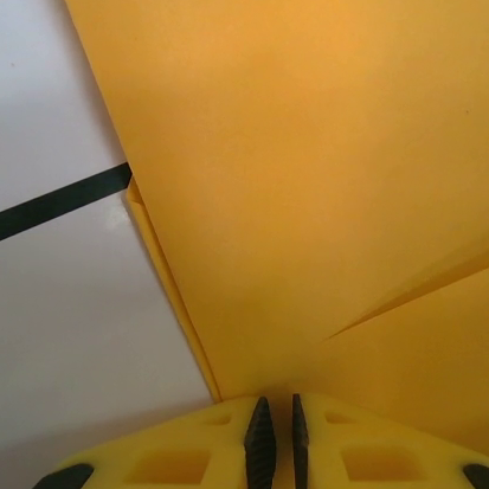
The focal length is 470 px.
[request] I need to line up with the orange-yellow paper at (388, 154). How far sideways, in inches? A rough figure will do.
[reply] 1 in right or so.
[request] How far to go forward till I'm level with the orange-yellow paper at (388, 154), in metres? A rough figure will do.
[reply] Approx. 0.03 m.
